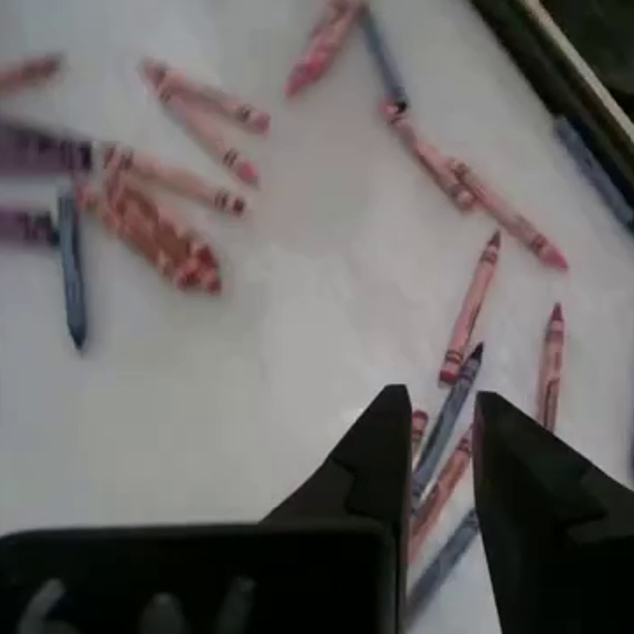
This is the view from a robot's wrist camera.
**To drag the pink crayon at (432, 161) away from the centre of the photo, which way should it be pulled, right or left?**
Right

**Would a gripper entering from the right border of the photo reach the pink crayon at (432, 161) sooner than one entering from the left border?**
Yes

